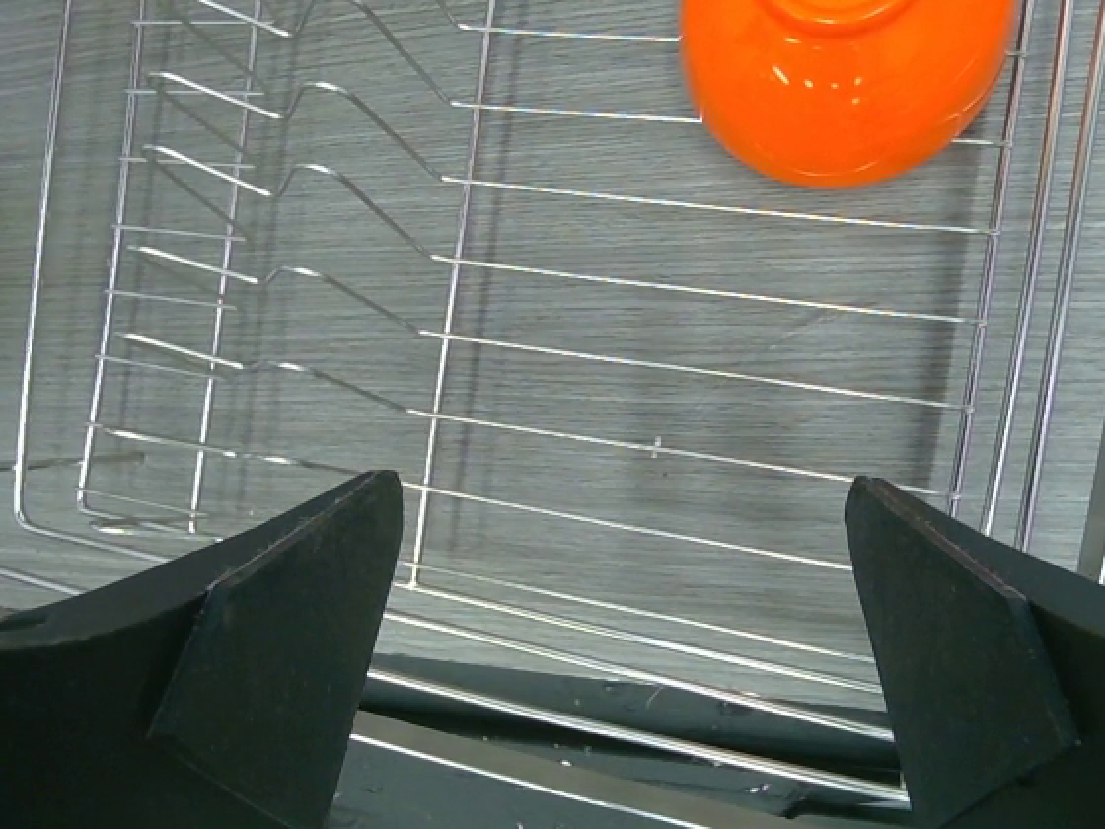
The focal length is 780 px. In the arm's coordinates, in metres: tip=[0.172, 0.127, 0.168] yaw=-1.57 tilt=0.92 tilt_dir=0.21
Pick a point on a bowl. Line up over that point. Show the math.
Bowl: pixel (843, 52)
Going straight down, the gripper lands at: (733, 455)
Offset right in the image ≈ 0.042 m
Offset up in the image ≈ 0.117 m
Image right, in the arm's axes = (cos(yaw), sin(yaw)) = (cos(-1.57), sin(-1.57)) = (0.001, -1.000)
Image up, in the arm's axes = (-sin(yaw), cos(yaw)) = (1.000, 0.001)
Move = offset right × image right + offset up × image up = 0.042 × (0.001, -1.000) + 0.117 × (1.000, 0.001) = (0.117, -0.042) m
Goal = tip + move = (0.172, 0.127) + (0.117, -0.042) = (0.289, 0.085) m
Length of the move = √(0.117² + (-0.042)²) = 0.124 m
Already lined up (within 0.02 m)? 0.124 ≥ 0.02, so no
